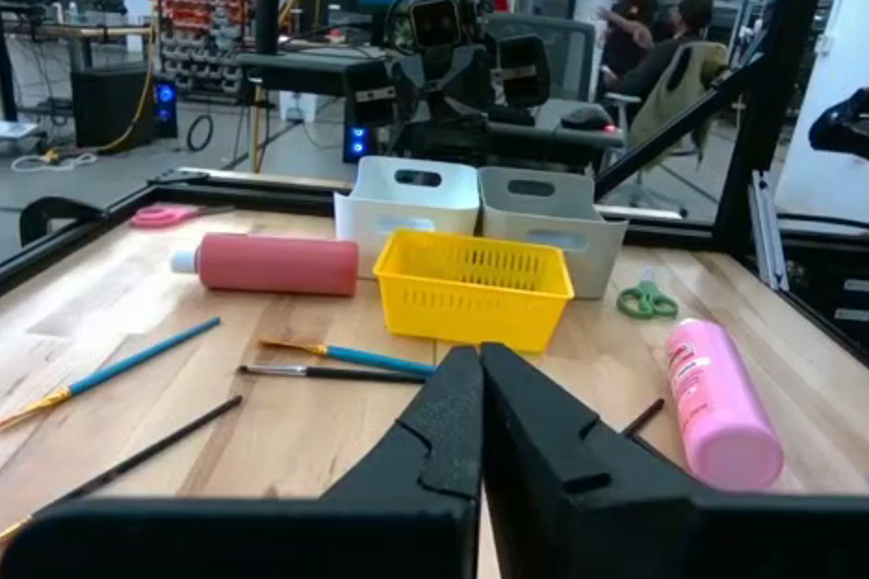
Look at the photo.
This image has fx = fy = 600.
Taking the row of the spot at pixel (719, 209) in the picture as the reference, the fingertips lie below it.
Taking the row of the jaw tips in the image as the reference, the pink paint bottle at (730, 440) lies below it.
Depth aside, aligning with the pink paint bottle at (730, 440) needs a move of 6in right and 6in down.
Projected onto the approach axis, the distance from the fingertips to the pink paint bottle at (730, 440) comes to 7in.
